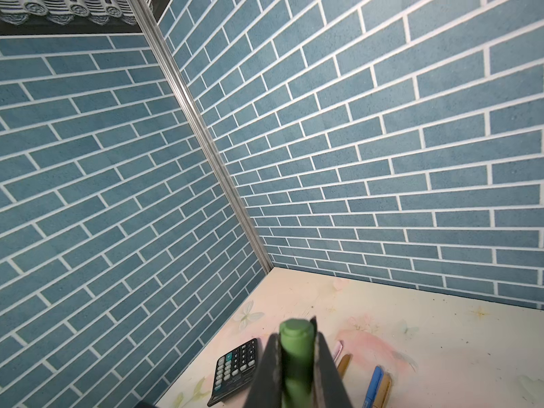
Point <244, 194> and the green cap at <295, 334>: which of them is farther from the lens?
That would be point <244, 194>.
Say the depth of point <362, 87>. (Unit: inches)
I'd estimate 17.0 inches.
What distance is point <276, 66> from the camera at in inches?
Estimated at 20.9 inches.
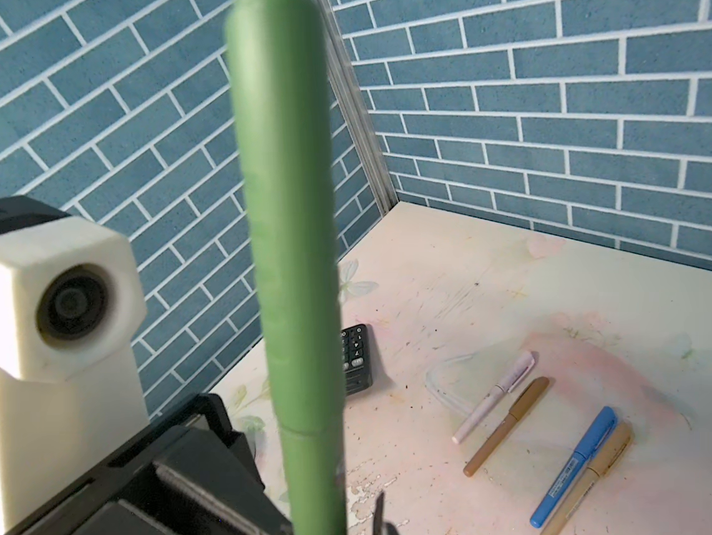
Point <559, 389> and point <629, 269>: which of them is farther from the lens?
That would be point <629, 269>.
Say the depth of point <181, 202>. (Unit: inches)
I'd estimate 25.7 inches.
What distance is point <630, 272> from the camera at in inches?
Estimated at 22.0 inches.
